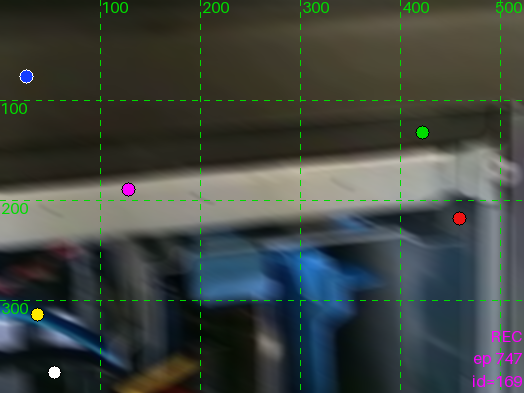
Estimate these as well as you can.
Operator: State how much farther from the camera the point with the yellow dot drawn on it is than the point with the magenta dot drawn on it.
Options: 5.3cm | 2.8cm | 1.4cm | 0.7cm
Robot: 5.3cm
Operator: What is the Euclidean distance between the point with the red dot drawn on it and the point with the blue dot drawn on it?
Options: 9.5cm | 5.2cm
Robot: 9.5cm
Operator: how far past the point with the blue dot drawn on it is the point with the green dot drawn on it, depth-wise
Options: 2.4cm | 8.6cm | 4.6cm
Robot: 2.4cm
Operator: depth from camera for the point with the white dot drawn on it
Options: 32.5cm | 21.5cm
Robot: 21.5cm
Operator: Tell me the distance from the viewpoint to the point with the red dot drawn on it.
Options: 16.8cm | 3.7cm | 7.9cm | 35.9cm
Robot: 16.8cm
